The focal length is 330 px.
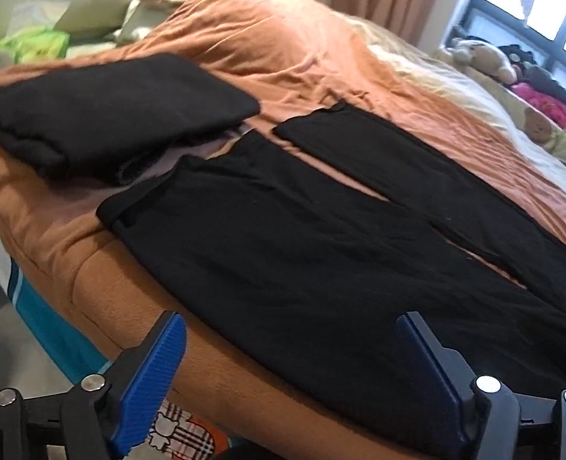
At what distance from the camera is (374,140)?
484mm

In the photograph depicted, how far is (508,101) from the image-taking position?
4.135 ft

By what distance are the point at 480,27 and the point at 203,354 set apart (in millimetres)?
2560

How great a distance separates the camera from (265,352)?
16.6 cm

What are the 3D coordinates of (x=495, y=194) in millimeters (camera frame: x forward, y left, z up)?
(502, -379, 61)

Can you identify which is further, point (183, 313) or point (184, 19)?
point (184, 19)

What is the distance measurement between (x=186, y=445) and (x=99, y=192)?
24.1 centimetres

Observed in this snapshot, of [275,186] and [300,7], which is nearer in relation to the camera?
[275,186]

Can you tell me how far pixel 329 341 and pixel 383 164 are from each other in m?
0.311

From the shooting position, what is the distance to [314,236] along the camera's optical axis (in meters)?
0.261

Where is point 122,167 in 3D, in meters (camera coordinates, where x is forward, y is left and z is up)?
(0.235, 0.126, 0.048)

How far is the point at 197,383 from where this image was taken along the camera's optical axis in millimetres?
160

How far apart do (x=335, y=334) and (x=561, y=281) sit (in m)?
0.397

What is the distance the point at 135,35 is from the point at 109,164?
1.661 ft

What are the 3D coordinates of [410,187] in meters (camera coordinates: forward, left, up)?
(0.403, -0.165, 0.054)

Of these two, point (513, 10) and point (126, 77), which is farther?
point (513, 10)

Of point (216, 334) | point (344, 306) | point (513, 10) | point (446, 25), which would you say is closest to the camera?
point (216, 334)

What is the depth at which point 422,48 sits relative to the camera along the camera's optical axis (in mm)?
1373

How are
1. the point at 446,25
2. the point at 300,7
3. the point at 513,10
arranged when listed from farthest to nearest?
the point at 513,10, the point at 446,25, the point at 300,7

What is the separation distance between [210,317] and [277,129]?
28.9cm

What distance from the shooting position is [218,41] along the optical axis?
494 millimetres

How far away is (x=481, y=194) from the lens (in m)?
0.483

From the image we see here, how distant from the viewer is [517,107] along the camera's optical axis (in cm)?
125.1
